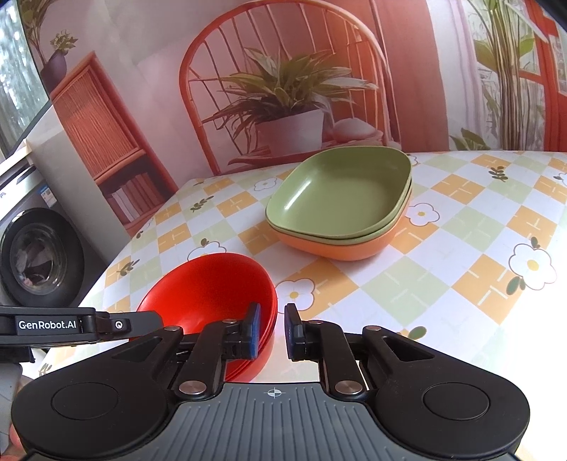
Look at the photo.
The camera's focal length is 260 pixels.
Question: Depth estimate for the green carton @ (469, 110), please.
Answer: I can't answer that: there isn't a green carton in the photo.

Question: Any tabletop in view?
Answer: yes

